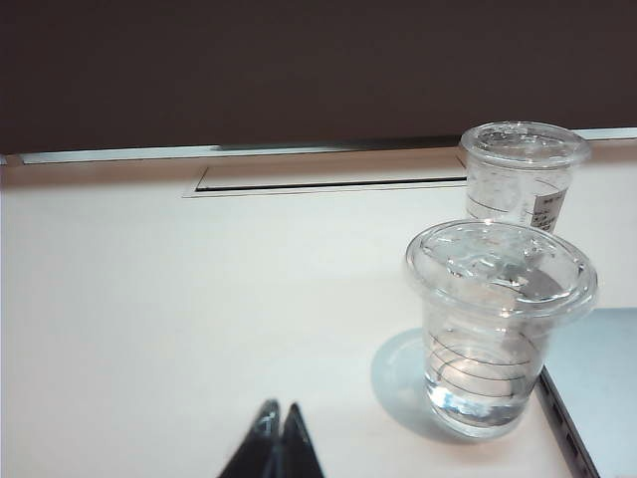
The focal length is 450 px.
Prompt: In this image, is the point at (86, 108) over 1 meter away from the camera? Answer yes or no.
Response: no

